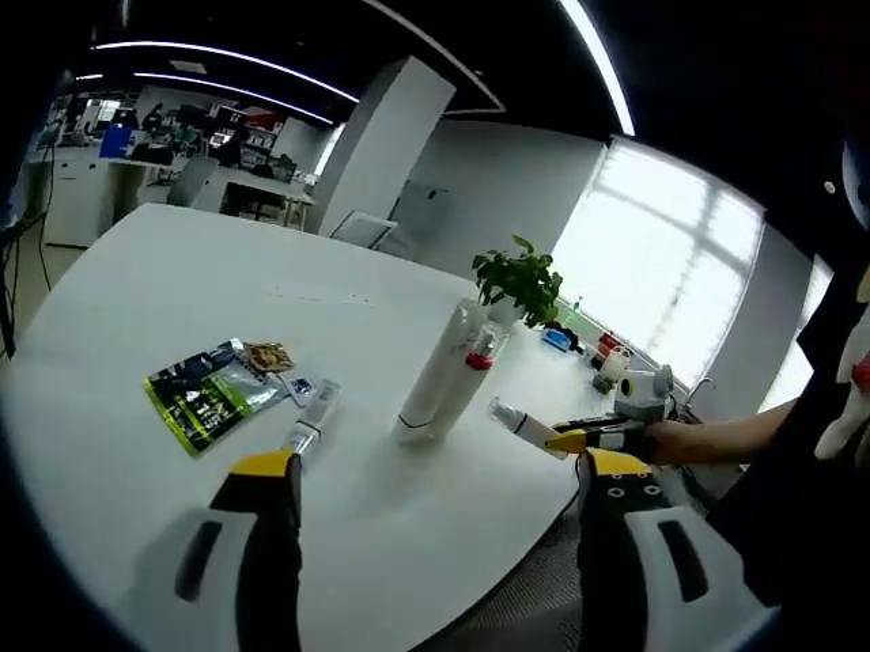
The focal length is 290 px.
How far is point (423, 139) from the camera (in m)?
2.716
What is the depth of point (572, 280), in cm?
241.8
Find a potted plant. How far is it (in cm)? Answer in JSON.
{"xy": [524, 279], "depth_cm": 101.2}
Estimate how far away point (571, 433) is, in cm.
30.4
